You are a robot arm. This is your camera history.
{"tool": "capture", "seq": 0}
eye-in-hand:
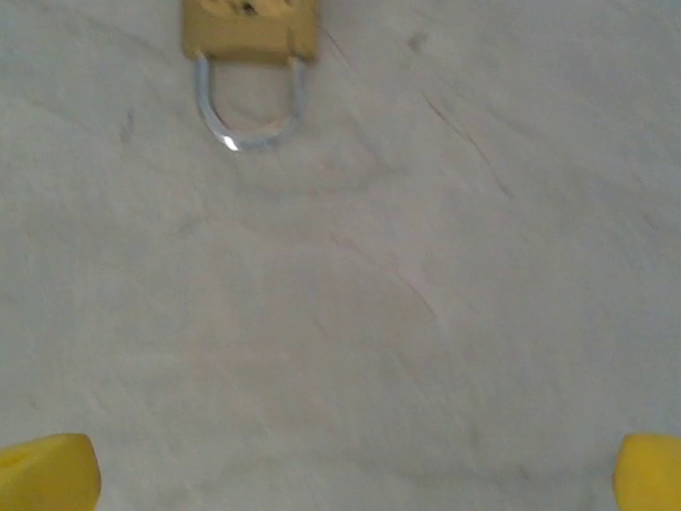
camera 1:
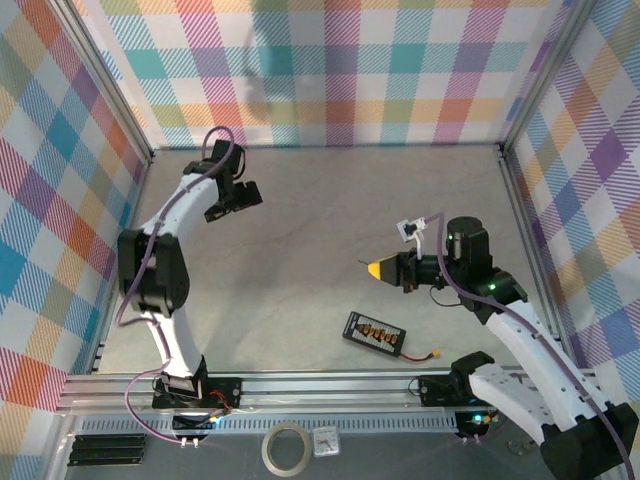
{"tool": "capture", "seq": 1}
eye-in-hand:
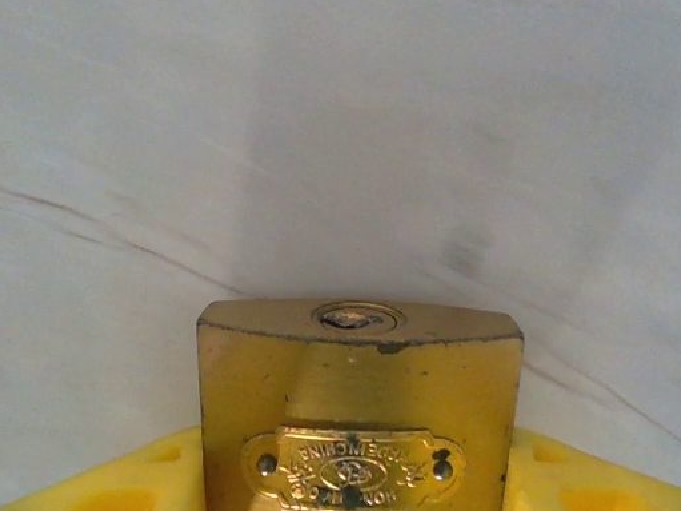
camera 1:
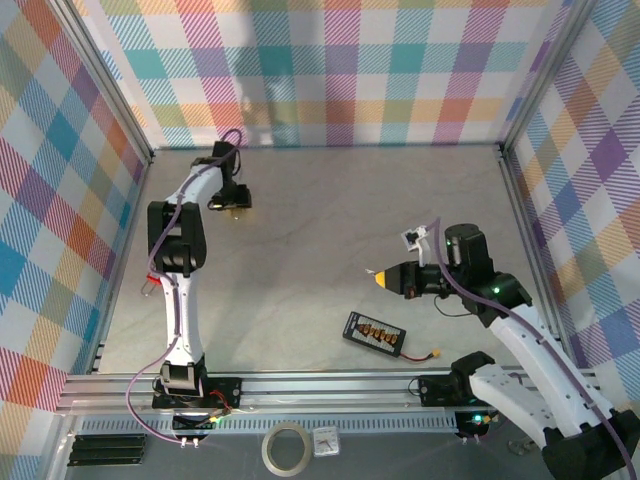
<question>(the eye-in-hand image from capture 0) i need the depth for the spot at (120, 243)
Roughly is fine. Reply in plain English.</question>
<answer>Its depth is about 197 millimetres.</answer>
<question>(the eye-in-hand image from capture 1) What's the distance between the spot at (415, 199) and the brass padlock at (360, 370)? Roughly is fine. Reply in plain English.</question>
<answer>It's about 34 millimetres.</answer>
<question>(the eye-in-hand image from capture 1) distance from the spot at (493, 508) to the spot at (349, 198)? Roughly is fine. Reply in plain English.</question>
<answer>I get 52 millimetres.</answer>
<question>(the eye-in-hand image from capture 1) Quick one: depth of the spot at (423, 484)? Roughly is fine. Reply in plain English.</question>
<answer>The spot at (423, 484) sits about 74 millimetres away.</answer>
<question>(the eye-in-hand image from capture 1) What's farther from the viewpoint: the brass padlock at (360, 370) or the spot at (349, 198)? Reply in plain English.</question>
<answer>The spot at (349, 198) is the farther one.</answer>
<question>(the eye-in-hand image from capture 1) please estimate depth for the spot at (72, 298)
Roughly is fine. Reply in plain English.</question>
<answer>The camera is 92 millimetres from the spot at (72, 298).</answer>
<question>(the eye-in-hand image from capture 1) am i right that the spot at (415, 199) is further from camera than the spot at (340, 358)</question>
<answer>yes</answer>
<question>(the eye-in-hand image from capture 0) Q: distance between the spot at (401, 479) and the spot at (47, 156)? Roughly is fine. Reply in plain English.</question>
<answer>About 183 millimetres.</answer>
